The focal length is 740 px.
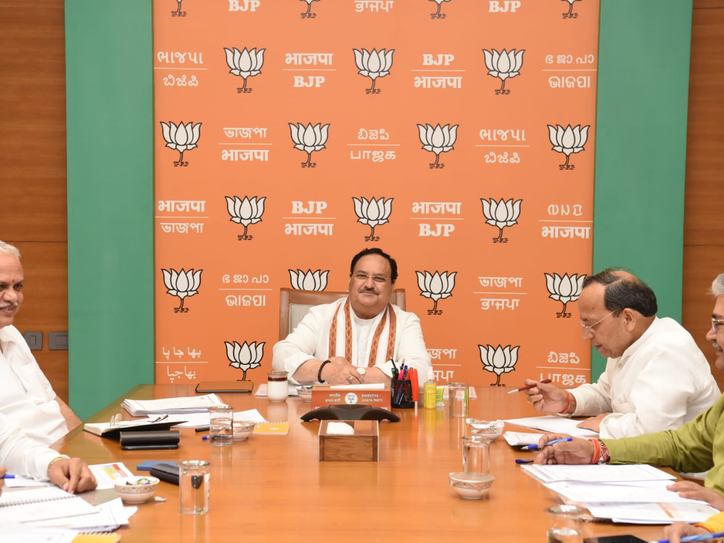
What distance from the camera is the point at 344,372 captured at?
302 centimetres

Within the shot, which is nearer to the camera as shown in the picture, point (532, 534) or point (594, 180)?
point (532, 534)

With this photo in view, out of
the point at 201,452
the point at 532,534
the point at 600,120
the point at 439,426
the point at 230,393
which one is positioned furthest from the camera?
the point at 600,120

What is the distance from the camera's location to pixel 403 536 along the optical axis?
1.51 meters

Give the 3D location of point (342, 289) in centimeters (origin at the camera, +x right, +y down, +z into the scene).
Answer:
(-12, 11, 439)

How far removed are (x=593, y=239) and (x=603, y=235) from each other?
0.19 feet

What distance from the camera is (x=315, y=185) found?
4.35 m

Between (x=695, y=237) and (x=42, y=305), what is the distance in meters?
3.90

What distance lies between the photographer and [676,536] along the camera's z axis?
4.72 ft

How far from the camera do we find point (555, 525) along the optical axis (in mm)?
1392

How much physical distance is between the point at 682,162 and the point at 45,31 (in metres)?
3.76

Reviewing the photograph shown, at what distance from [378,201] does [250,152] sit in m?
0.81

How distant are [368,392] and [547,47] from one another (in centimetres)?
264

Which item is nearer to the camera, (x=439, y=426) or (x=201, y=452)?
(x=201, y=452)

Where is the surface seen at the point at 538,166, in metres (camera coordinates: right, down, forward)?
(1.03, -0.61, 4.34)

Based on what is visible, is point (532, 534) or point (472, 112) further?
point (472, 112)

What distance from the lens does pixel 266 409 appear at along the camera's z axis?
8.99 feet

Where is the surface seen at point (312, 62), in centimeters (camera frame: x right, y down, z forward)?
(-29, -122, 430)

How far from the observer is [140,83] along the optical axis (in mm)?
4226

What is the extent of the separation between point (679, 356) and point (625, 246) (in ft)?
6.43

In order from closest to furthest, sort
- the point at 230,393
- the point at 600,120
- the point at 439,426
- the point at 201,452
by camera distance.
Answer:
the point at 201,452
the point at 439,426
the point at 230,393
the point at 600,120

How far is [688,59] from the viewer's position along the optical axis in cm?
422

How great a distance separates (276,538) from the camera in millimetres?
1495
